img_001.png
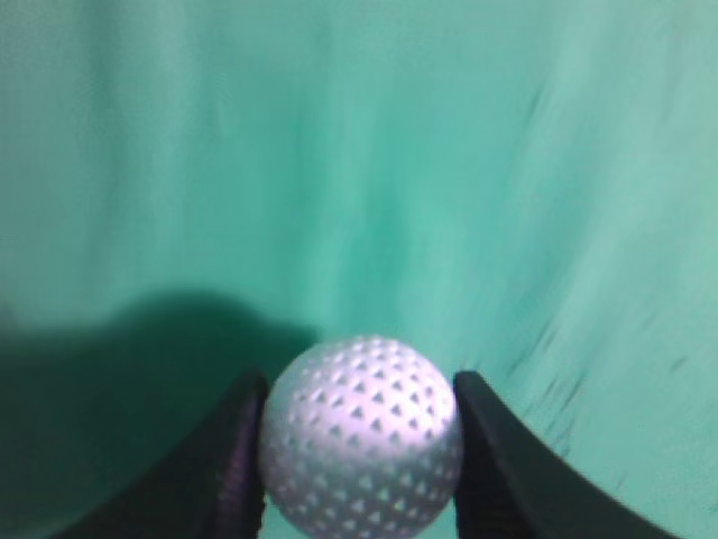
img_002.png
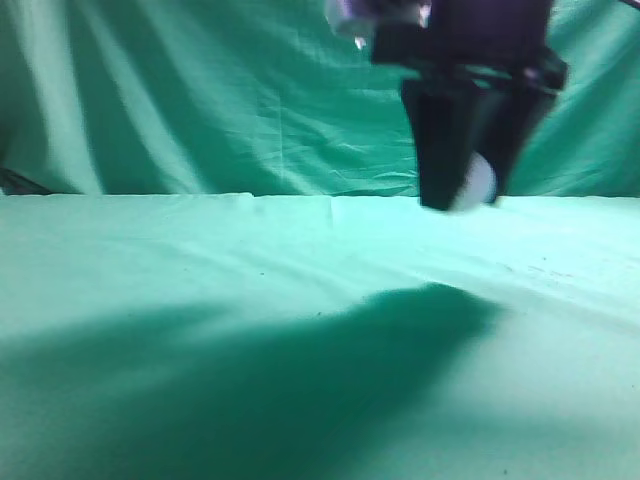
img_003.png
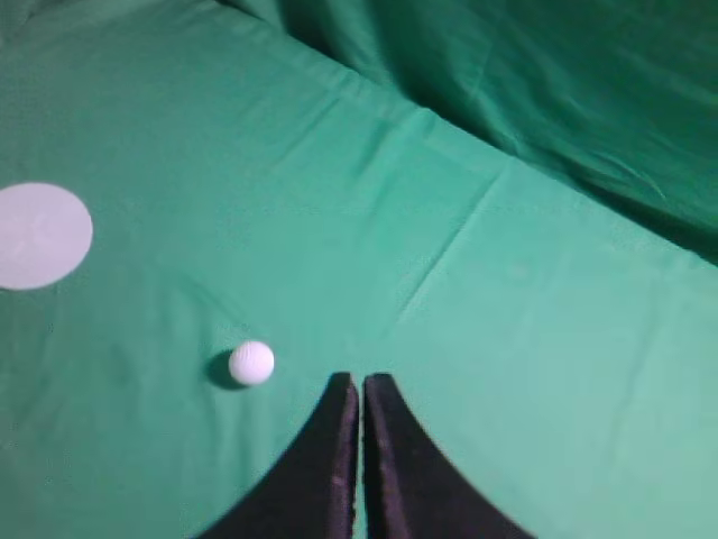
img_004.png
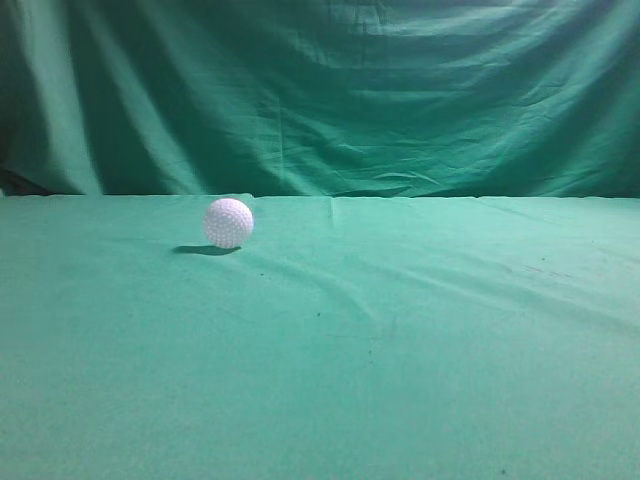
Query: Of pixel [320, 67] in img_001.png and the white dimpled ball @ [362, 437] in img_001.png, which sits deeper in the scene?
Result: Pixel [320, 67] in img_001.png is the farther one.
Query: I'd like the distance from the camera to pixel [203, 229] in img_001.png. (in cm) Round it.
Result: The camera is 17 cm from pixel [203, 229] in img_001.png.
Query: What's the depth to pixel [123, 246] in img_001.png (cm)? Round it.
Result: It's about 17 cm away.
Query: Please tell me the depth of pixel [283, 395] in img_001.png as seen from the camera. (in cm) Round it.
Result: Pixel [283, 395] in img_001.png sits about 10 cm away.
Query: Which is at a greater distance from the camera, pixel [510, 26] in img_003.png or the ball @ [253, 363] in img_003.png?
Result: Pixel [510, 26] in img_003.png, by depth.
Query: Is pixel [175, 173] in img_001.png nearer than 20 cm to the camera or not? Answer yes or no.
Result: yes
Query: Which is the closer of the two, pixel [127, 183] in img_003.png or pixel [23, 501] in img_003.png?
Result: It's pixel [23, 501] in img_003.png.
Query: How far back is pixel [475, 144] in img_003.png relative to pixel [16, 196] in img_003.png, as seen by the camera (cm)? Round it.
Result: Roughly 10 cm farther from the camera.
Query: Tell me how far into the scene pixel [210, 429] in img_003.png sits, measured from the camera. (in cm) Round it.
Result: Somewhere near 50 cm.
